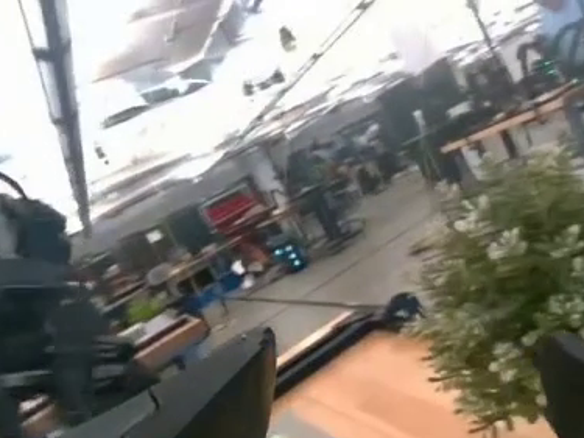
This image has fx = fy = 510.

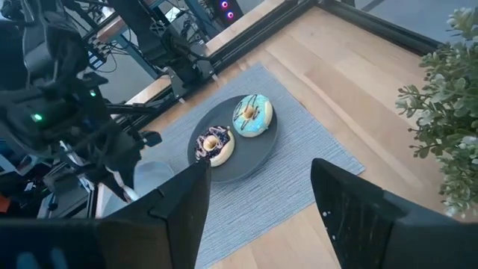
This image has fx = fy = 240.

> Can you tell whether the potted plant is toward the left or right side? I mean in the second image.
Right.
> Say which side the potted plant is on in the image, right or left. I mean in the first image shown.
Right.
